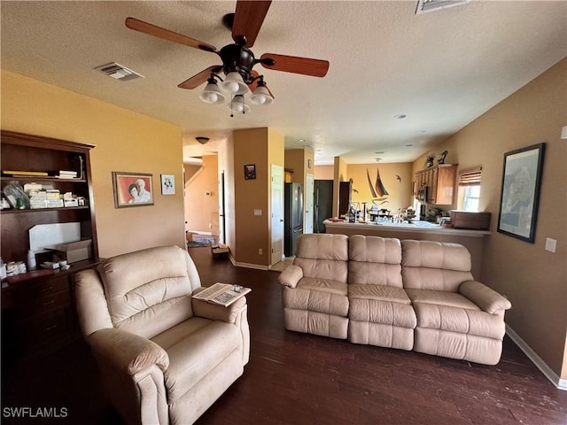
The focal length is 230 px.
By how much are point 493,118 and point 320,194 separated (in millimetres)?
5411

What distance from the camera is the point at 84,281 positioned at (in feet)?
5.03

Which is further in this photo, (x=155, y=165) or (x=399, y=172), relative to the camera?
(x=399, y=172)

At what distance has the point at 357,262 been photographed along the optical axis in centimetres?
276

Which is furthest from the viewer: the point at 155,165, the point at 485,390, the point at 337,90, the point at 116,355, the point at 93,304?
the point at 155,165

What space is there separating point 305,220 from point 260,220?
254cm

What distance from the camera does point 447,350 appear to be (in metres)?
2.06

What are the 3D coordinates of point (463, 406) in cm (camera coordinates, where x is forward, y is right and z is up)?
(164, 131, -142)

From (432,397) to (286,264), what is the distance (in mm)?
3300

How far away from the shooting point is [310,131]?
4508 mm

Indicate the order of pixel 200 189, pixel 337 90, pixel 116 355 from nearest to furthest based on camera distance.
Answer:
pixel 116 355 → pixel 337 90 → pixel 200 189

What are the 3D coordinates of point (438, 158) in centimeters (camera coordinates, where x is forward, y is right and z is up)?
(538, 371, 130)

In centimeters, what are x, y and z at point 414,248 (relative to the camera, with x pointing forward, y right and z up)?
(268, 155, -43)

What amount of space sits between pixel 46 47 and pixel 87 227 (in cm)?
179

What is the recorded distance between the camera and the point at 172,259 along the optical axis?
2.01 metres

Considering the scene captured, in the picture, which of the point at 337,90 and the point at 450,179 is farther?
the point at 450,179

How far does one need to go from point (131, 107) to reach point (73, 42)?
4.73 ft

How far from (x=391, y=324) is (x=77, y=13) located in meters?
3.44

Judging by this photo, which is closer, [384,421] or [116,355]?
[116,355]

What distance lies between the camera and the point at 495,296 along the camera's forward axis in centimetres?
204

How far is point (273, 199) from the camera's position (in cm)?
456

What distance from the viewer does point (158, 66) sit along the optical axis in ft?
6.96

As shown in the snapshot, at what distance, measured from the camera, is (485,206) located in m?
3.20
